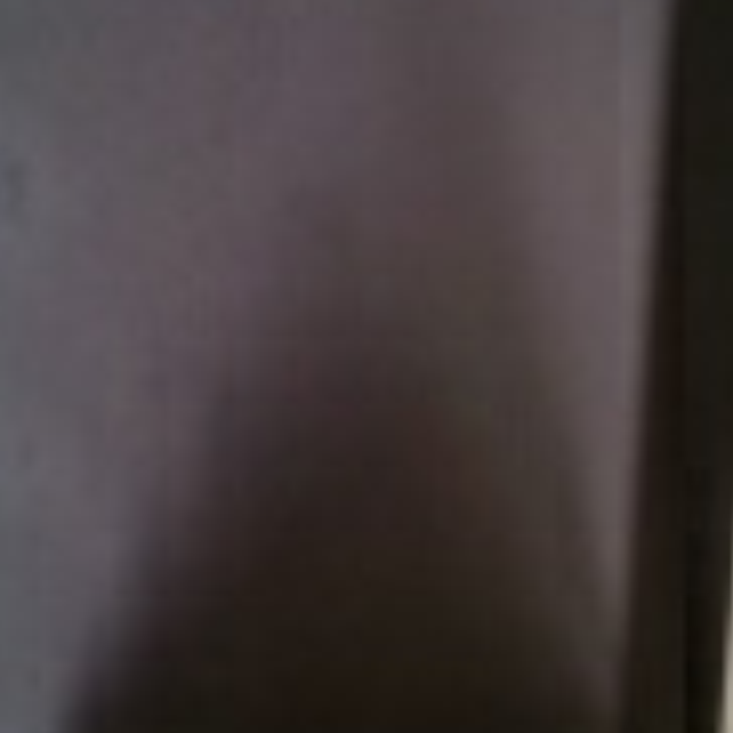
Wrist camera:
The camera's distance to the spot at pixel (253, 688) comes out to 22 cm.
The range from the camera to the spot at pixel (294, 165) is 20 cm.
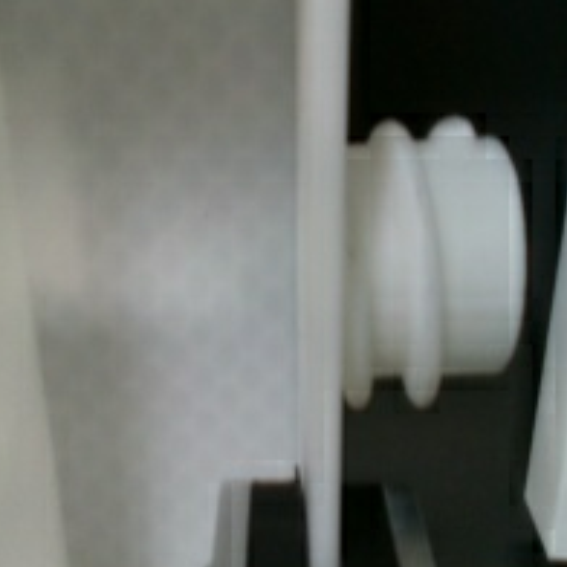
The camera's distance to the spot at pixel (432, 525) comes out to 12 cm.
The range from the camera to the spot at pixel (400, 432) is 11 cm.
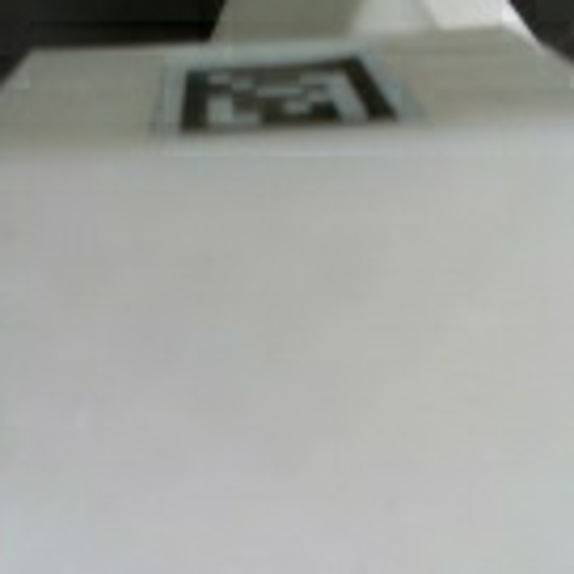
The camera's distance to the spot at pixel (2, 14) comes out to 20 cm.
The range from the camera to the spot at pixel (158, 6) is 21 cm.
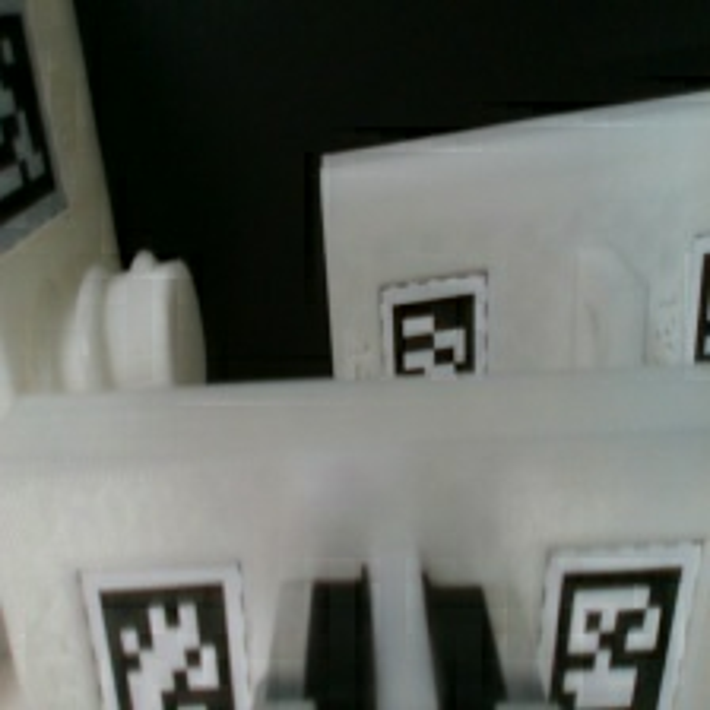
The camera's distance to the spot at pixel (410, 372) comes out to 12 cm.
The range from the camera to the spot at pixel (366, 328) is 12 cm.
